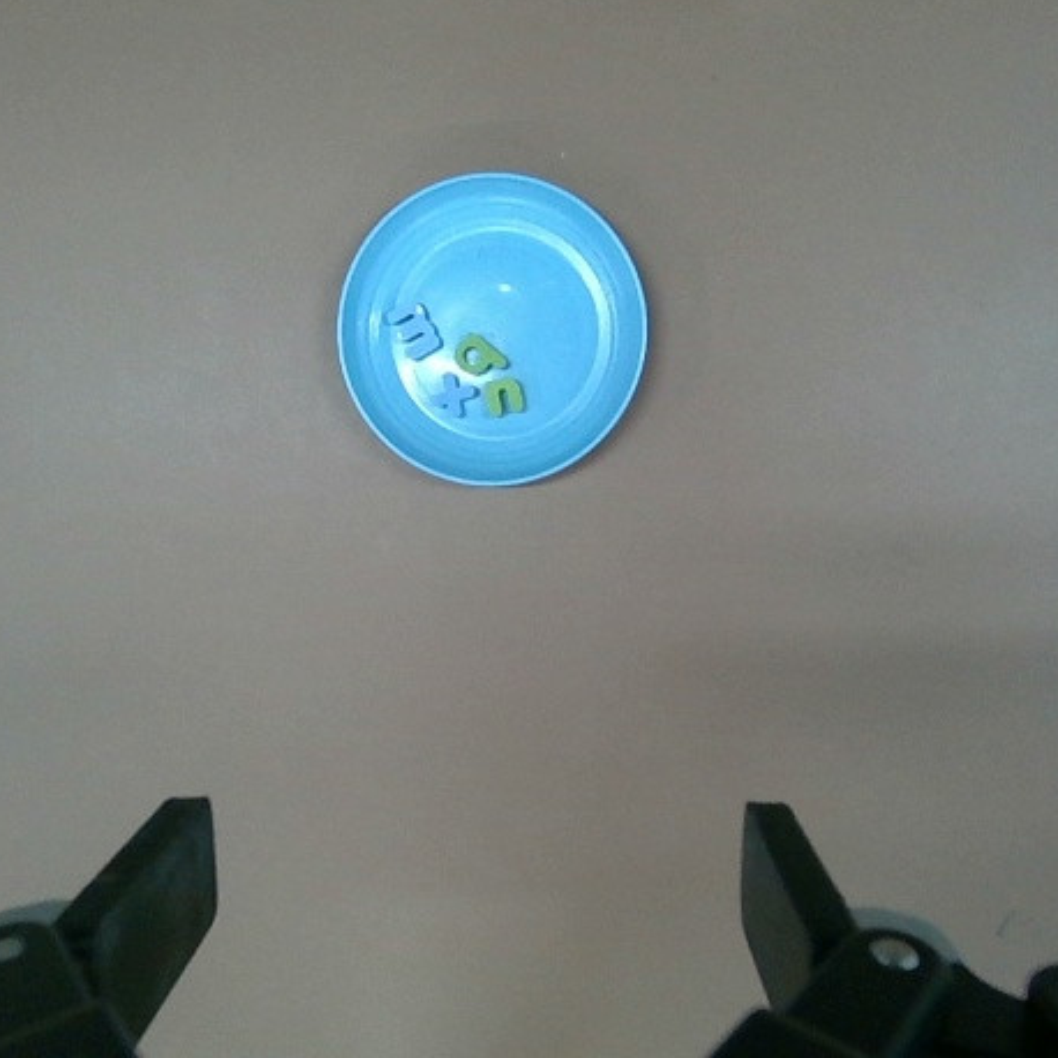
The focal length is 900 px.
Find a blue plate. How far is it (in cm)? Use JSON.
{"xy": [493, 324], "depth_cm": 59.4}
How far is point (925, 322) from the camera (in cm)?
58.5
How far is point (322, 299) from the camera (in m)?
0.602
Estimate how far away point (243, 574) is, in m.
0.615
